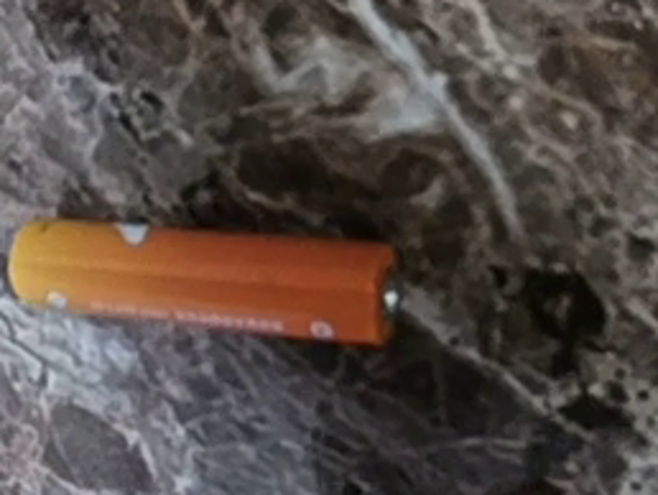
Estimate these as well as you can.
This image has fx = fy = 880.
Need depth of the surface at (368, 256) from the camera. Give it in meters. 0.084 m
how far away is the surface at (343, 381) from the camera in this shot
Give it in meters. 0.100 m
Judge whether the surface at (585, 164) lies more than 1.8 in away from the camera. yes
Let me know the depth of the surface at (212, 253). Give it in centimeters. 8.9 cm
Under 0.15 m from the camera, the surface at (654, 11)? yes
